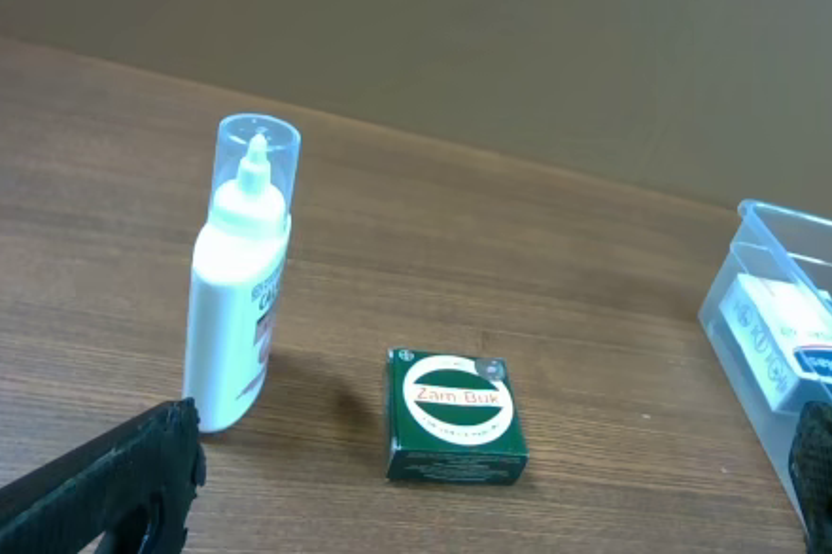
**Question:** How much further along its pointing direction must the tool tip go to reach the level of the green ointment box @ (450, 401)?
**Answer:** 15.4 centimeters from the fingertips.

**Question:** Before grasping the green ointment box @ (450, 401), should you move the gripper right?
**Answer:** no

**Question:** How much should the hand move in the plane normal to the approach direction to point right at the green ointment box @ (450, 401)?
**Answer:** The gripper should go 2.4 centimeters left and 13.8 centimeters down.

